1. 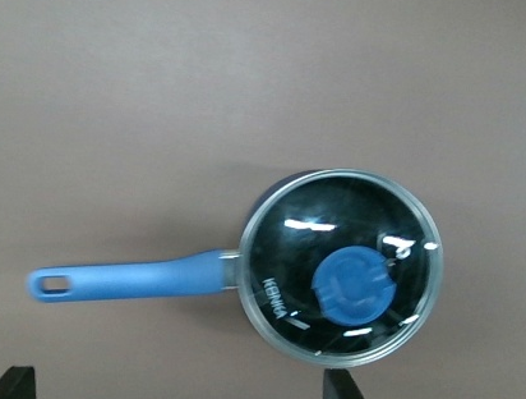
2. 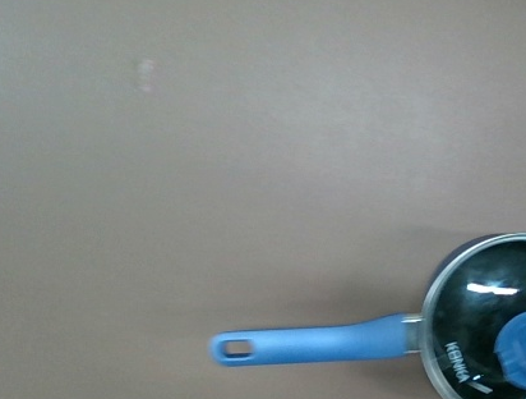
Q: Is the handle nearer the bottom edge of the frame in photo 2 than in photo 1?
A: Yes
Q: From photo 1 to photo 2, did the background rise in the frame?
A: No
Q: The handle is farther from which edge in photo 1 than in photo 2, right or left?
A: Right
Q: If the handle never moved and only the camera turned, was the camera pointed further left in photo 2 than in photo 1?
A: Yes
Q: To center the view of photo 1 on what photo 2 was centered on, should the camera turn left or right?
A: Left
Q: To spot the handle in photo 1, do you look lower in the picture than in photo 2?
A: No
